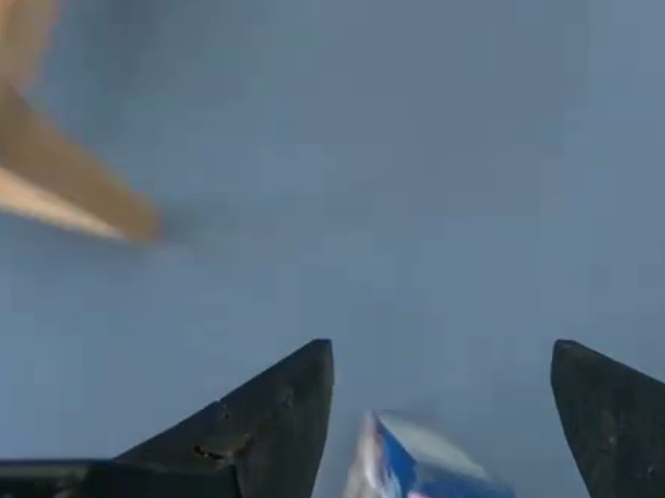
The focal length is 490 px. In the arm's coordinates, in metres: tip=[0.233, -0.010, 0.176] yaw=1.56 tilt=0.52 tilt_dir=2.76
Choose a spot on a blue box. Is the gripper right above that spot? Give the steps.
Blue box: at (423, 497)
Where the gripper would land: (355, 349)
Offset right in the image ≈ 0.011 m
Offset up in the image ≈ -0.049 m
Image right, in the arm's axes = (cos(yaw), sin(yaw)) = (cos(1.56), sin(1.56)) = (0.011, 1.000)
Image up, in the arm's axes = (-sin(yaw), cos(yaw)) = (-1.000, 0.011)
Move = offset right * image right + offset up * image up = 0.011 * (0.011, 1.000) + (-0.049) * (-1.000, 0.011) = (0.049, 0.010) m
Target = tip + move = (0.233, -0.010) + (0.049, 0.010) = (0.282, 0.000) m
Length of the move = sqrt(0.049^2 + 0.010^2) = 0.050 m
Lined up (within 0.02 m)? 0.050 >= 0.02, so no
